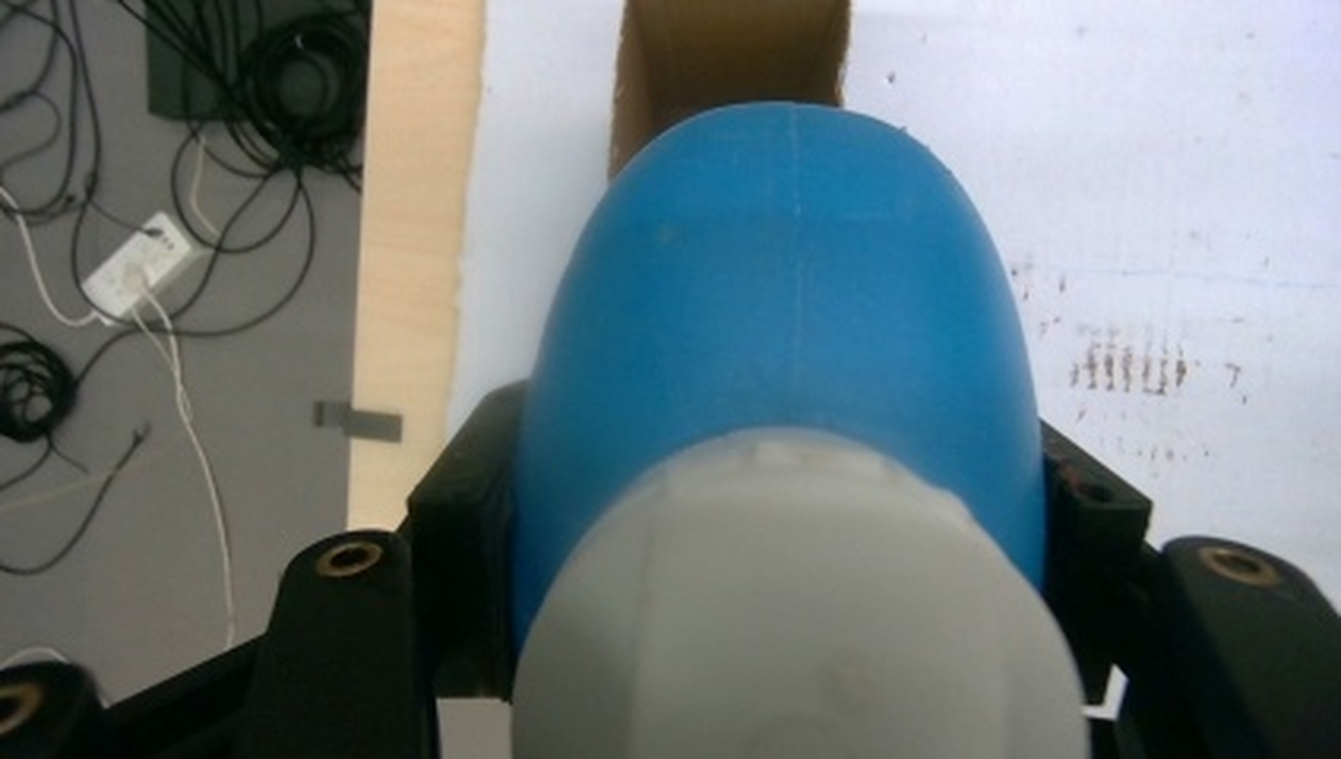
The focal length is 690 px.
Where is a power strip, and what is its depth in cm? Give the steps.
Pixel: (137, 273)
Opposite edges: (121, 248), (158, 291)
Span in pixels = √((158 - 121)² + (291 - 248)²) = 57 px
Physical span ≈ 10.1 cm
Depth = focal length · physical span / span in pixels = 690 · 10.1 / 57 = 122.3 cm
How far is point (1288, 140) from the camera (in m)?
0.43
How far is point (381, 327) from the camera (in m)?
0.51
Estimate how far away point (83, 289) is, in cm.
122.2
